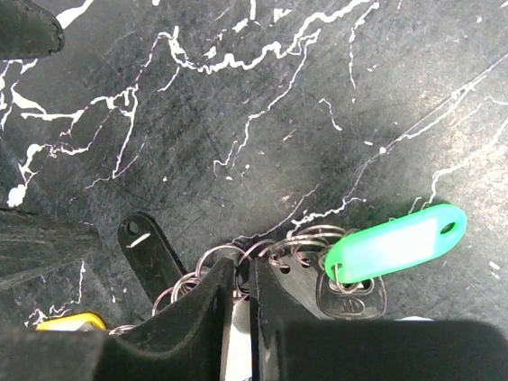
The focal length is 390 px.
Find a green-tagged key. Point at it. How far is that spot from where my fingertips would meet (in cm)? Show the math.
Where the fingertips would meet: at (239, 266), depth ~ 14.9 cm
Green-tagged key: at (412, 239), depth ~ 12.5 cm
Ahead = object depth - fingertip depth = 12.5 - 14.9 = -2.4 cm
Right of the fingertips ~ 5.6 cm
Down from the fingertips ~ -1.2 cm
Distance = sqrt(ahead**2 + right**2 + down**2) = sqrt((-2.4)**2 + 5.6**2 + (-1.2)**2) = 6.2 cm
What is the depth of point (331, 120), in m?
0.140
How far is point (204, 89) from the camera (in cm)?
15.3
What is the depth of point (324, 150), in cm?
14.3
